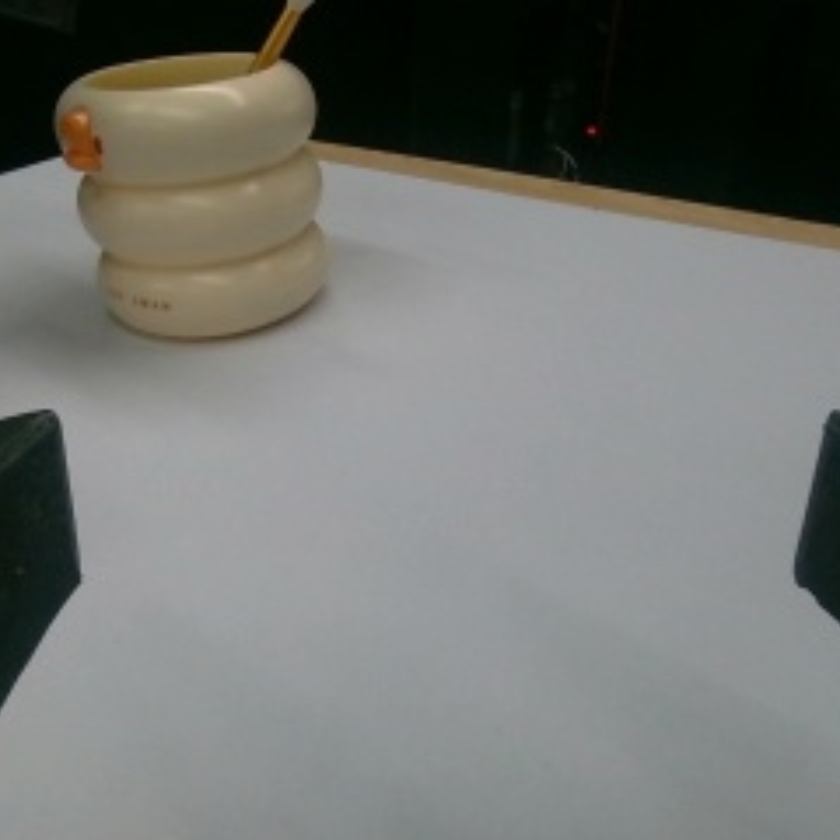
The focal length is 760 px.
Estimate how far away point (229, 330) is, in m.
0.31
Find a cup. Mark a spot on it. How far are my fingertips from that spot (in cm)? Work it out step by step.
Where the fingertips would meet: at (432, 464), depth: about 11.2 cm
Cup: at (180, 131), depth: about 26.6 cm
Ahead = object depth - fingertip depth = 26.6 - 11.2 = 15.4 cm
Right of the fingertips: about -7.6 cm
Down from the fingertips: about -10.8 cm
Distance = sqrt(ahead^2 + right^2 + down^2) = sqrt(15.4^2 + (-7.6)^2 + (-10.8)^2) = 20.3 cm
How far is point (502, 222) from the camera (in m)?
0.42
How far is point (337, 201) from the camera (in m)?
0.46
